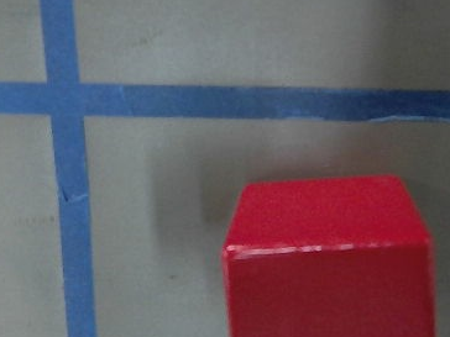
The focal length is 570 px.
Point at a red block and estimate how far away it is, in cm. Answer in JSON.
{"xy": [326, 258], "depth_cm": 13.0}
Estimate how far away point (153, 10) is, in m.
0.166
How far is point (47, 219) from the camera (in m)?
0.183
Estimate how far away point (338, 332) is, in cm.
13.4
